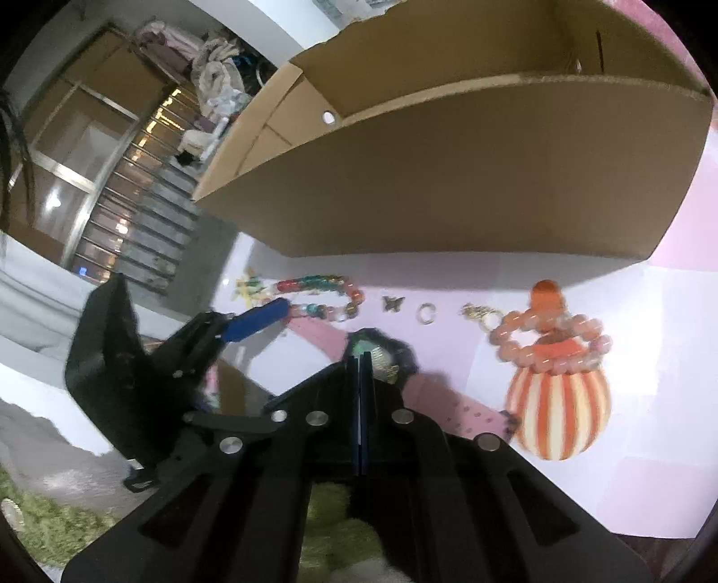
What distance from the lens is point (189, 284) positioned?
1714mm

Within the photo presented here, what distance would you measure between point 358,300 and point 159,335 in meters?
1.38

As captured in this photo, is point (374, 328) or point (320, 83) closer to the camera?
point (374, 328)

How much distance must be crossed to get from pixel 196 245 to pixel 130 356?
213.1 cm

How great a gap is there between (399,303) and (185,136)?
194.6cm

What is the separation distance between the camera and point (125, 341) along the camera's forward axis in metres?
0.11

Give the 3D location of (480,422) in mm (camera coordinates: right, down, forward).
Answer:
(63, 64, 119)

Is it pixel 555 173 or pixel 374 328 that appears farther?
pixel 374 328

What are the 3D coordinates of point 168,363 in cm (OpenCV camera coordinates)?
(-13.5, 4.9, 16.1)

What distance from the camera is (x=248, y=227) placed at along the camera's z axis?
19.1 centimetres

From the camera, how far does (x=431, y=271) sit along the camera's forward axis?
0.543ft

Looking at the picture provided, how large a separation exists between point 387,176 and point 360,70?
8.73 inches

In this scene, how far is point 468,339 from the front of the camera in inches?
5.45

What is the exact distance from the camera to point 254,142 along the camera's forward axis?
207mm

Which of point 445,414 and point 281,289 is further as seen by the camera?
point 281,289

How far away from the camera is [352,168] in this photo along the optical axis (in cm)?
10.1

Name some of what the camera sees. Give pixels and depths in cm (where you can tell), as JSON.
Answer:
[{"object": "peach bead bracelet", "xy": [552, 340]}, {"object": "gold charm", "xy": [475, 310], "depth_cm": 14.1}]

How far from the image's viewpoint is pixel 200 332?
19.0 centimetres
